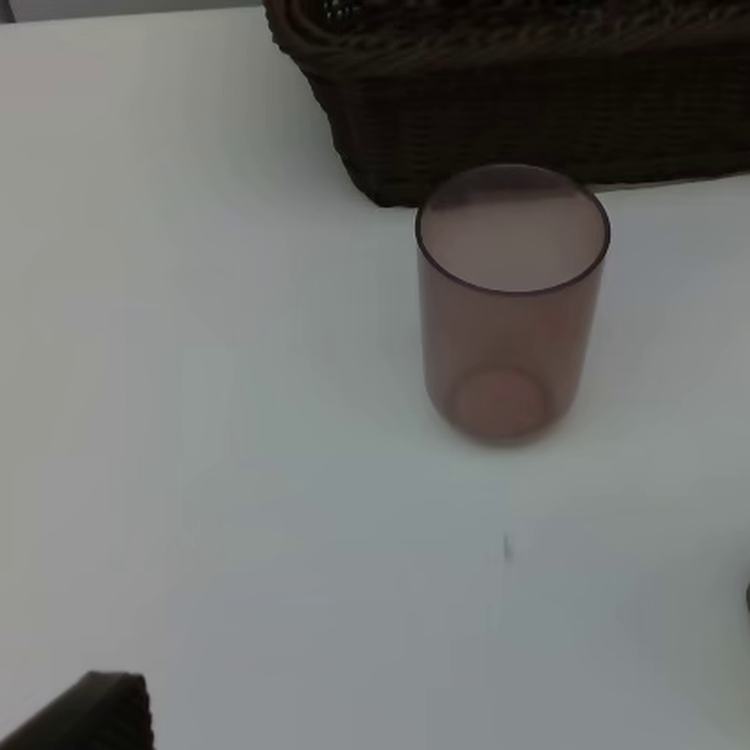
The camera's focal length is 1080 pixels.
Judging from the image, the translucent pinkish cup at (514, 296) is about 106 mm long.
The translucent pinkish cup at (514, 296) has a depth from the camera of 353 mm.
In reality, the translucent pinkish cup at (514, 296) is 61 mm wide.
